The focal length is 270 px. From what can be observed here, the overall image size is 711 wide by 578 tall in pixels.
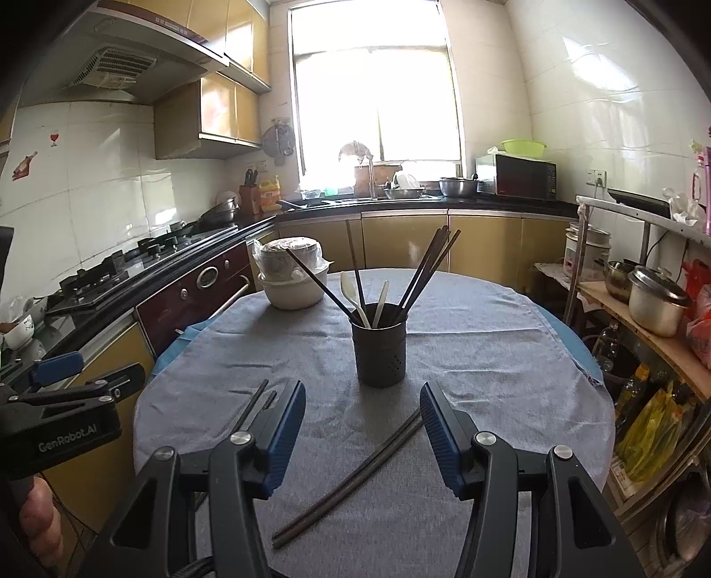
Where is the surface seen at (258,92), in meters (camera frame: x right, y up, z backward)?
(-0.699, 1.521, -1.323)

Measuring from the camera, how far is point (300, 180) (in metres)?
1.697

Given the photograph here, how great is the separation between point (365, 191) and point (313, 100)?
2.690ft

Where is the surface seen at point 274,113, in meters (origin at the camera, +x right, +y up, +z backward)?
(-0.597, 1.390, -1.455)

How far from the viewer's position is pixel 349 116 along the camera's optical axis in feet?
5.017

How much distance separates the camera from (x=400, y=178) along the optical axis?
1.380 m

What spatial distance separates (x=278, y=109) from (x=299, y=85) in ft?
0.834

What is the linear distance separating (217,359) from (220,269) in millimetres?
420

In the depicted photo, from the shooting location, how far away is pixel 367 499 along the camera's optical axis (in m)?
0.234

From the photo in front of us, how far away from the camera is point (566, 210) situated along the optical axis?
1.126m

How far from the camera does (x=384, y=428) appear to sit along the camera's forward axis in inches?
12.65

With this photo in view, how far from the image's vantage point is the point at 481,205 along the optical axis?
46.81 inches

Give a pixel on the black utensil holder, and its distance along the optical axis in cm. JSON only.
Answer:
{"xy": [380, 351], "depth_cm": 35.9}

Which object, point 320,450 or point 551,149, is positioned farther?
point 551,149

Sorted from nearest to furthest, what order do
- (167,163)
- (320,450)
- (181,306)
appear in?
(320,450)
(181,306)
(167,163)

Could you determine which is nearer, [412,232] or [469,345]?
[469,345]

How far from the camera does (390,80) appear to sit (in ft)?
4.509

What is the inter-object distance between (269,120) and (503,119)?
164.5cm
